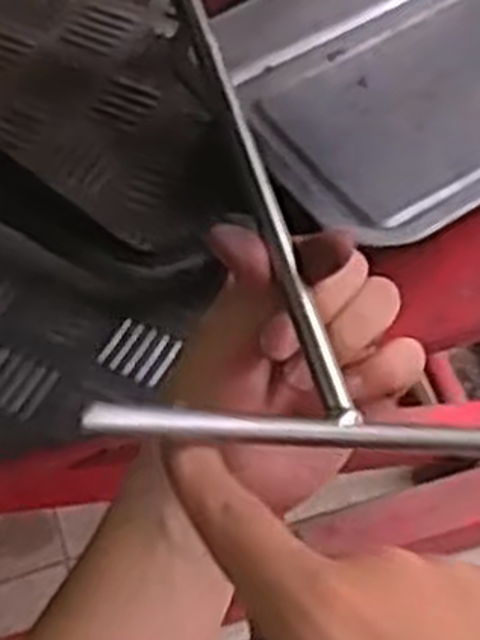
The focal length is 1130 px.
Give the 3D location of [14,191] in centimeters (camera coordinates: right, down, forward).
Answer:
(-12.1, -6.8, 62.2)

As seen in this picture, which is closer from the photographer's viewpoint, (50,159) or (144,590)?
(144,590)

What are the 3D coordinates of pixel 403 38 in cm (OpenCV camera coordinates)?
(10.5, -17.9, 73.3)

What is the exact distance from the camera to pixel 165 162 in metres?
0.698

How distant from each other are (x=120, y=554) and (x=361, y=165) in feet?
1.011

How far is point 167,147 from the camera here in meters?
0.700

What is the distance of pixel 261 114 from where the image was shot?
27.09 inches

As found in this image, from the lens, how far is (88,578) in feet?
1.480

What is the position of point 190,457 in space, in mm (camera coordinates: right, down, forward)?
(-14, 40, 326)

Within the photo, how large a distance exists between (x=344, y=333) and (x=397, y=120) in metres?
0.300

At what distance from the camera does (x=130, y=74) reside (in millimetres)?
734

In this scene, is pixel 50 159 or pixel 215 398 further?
pixel 50 159

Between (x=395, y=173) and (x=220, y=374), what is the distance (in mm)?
272

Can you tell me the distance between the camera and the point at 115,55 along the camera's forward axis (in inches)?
29.46

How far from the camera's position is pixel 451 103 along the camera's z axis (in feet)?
2.274

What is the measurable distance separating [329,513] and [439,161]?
1.660 ft

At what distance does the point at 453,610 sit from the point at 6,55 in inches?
21.75

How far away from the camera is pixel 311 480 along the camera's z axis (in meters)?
0.450

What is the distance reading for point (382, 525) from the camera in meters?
1.023
